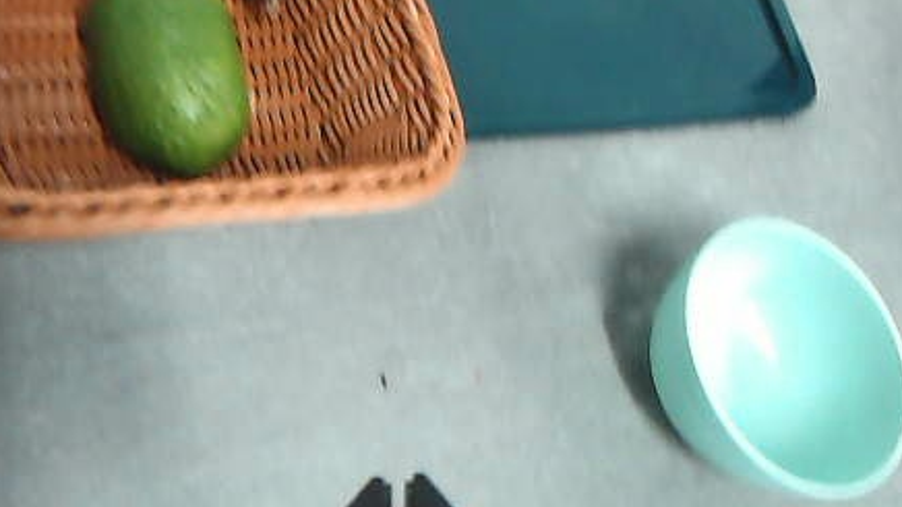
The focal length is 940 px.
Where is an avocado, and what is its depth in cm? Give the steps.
Location: (162, 34)
Edge pixels: (92, 80), (240, 51)
Apparent size = √((240 − 92)² + (80 − 51)²) = 151 px
Actual size ≈ 5.2 cm
Depth = focal length × actual size / apparent size = 940 × 5.2 / 151 = 32.4 cm
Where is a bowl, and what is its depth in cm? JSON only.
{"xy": [778, 348], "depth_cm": 47.0}
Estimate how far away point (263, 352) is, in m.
0.362
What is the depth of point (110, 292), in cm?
34.6
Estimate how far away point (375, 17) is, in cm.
38.1
